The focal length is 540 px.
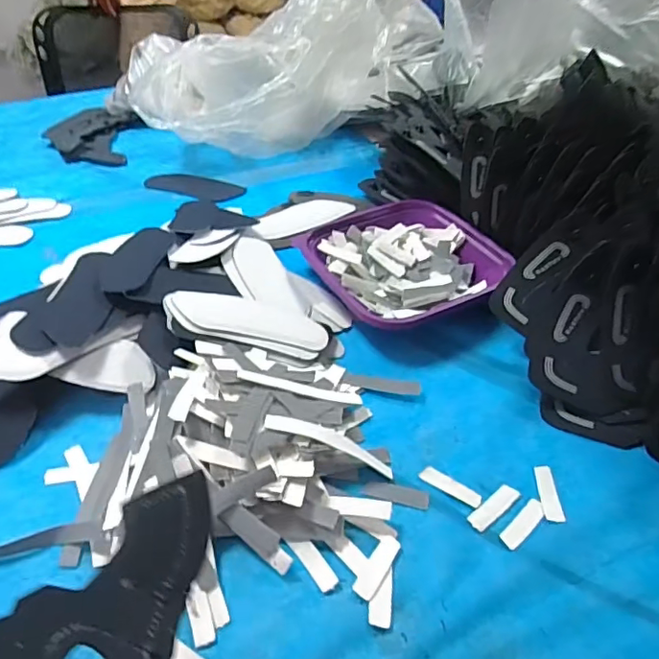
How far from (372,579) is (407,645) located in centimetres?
4.2

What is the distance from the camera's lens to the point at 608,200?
20.19 inches

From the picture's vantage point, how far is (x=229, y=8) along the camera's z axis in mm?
2431

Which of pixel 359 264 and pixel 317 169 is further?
pixel 317 169

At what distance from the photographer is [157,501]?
226 millimetres

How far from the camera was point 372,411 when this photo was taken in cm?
45.9

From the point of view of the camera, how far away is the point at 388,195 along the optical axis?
0.679 meters

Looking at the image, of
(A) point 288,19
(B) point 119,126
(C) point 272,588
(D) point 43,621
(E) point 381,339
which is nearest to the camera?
(D) point 43,621

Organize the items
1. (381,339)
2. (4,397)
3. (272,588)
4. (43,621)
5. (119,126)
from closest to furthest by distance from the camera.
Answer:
(43,621) < (272,588) < (4,397) < (381,339) < (119,126)

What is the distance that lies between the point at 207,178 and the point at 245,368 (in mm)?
392

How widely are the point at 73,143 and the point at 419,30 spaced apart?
0.578 m

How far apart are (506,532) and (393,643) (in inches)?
4.32

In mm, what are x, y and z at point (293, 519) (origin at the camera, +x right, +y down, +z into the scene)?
(-26, 131, 373)

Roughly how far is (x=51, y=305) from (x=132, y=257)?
0.312ft

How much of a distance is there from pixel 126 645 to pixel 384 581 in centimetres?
19.2

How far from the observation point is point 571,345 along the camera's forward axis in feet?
1.511

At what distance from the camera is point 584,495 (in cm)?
40.2

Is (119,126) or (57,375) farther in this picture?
(119,126)

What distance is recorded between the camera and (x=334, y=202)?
2.214 feet

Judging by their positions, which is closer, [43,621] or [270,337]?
[43,621]

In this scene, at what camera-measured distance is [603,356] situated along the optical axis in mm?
452

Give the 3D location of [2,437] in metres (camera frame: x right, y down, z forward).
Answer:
(-0.261, 0.086, 0.420)

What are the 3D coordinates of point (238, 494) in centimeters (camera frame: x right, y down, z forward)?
(-6.3, 11.3, 36.9)
